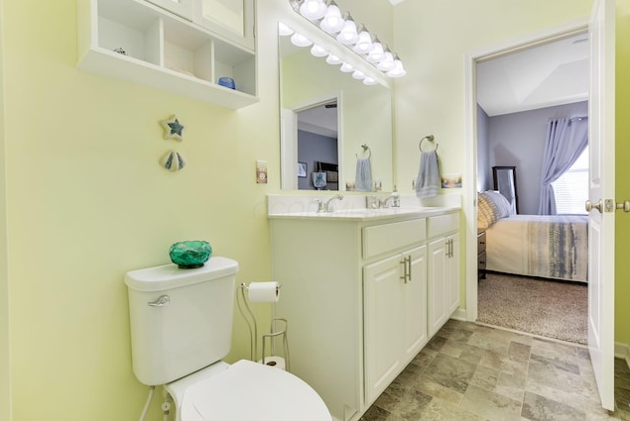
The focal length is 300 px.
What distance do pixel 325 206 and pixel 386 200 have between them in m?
0.75

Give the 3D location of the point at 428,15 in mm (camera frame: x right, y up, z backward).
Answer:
(915, 1579, -2414)

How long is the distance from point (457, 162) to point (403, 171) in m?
0.44

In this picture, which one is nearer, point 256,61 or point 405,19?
point 256,61

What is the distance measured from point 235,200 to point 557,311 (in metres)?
2.64

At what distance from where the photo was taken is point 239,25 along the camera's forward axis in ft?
4.11

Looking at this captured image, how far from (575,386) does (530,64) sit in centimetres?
351

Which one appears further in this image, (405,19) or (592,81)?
(405,19)

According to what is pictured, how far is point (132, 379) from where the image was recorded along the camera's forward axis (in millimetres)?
1078

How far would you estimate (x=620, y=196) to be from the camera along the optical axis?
5.57 ft

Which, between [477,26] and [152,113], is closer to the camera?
[152,113]

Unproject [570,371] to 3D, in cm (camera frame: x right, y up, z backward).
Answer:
(137, -87, -160)

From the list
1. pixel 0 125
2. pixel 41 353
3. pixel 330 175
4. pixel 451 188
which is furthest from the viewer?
pixel 451 188

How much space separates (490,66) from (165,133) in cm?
382

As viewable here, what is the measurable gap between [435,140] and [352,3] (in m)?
1.18

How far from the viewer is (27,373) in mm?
872

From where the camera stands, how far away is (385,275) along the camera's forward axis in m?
1.35

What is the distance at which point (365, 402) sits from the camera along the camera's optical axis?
1232 millimetres

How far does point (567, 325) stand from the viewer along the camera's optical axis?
2.13 meters

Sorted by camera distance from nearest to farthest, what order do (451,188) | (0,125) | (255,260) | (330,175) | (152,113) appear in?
1. (0,125)
2. (152,113)
3. (255,260)
4. (330,175)
5. (451,188)

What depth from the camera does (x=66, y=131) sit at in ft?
3.06

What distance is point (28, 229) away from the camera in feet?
2.85

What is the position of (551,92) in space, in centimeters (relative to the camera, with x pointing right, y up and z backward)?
(358, 179, -454)
